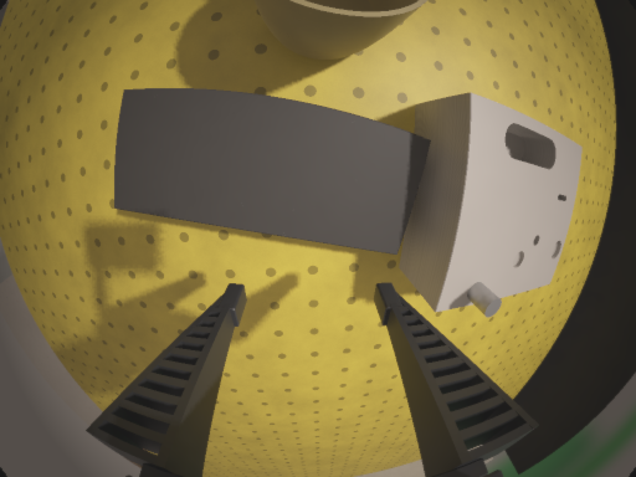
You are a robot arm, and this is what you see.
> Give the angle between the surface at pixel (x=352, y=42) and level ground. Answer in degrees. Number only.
87
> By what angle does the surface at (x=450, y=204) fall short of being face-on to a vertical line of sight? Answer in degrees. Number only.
90
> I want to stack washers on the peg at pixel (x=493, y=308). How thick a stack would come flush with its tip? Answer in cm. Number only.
2.1
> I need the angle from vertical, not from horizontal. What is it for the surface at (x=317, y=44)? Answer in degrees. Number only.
4
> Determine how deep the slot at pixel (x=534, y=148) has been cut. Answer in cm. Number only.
3.4
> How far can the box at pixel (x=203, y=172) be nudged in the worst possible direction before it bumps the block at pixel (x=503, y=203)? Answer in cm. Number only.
0.4
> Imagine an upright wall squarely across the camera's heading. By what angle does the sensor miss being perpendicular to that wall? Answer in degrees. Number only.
23
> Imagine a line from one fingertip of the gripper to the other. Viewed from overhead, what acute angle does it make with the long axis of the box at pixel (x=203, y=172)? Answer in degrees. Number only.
12
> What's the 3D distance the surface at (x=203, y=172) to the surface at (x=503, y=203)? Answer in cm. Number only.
17.7
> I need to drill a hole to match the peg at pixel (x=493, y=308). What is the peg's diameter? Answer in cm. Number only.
1.4
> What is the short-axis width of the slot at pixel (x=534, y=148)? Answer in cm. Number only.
2.2
